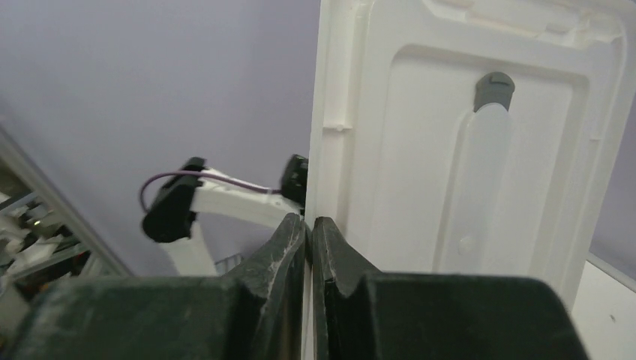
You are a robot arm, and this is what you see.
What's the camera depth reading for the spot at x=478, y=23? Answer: 14.7 cm
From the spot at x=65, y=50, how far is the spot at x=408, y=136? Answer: 76.7 cm
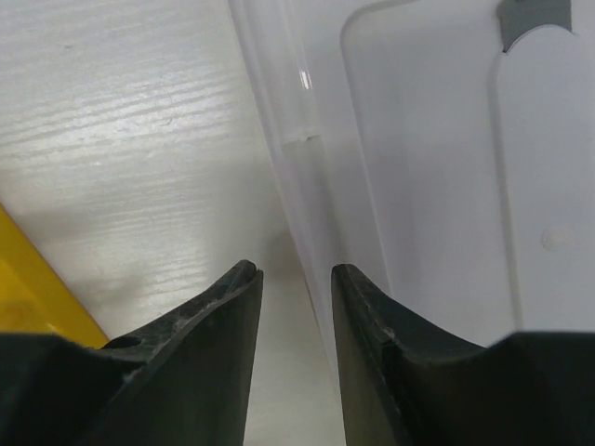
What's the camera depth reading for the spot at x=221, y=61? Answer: 14.7 cm
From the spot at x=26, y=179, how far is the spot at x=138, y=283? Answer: 5.8 cm
